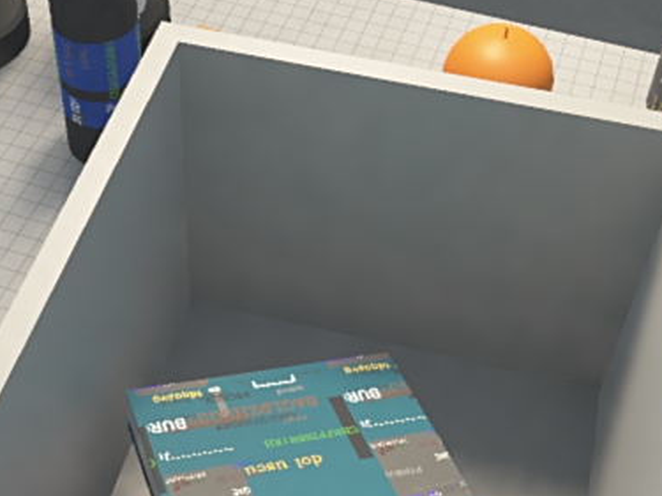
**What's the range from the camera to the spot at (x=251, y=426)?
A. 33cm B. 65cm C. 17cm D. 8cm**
B. 65cm

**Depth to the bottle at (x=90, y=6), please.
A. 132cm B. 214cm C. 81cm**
C. 81cm

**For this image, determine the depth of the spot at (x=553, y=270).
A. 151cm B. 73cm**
B. 73cm

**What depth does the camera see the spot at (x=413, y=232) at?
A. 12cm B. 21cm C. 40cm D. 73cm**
D. 73cm

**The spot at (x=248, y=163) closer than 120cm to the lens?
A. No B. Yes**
B. Yes

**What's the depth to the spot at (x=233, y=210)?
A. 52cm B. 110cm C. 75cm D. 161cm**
C. 75cm

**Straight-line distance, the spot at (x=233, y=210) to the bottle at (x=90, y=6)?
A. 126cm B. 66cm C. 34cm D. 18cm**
D. 18cm

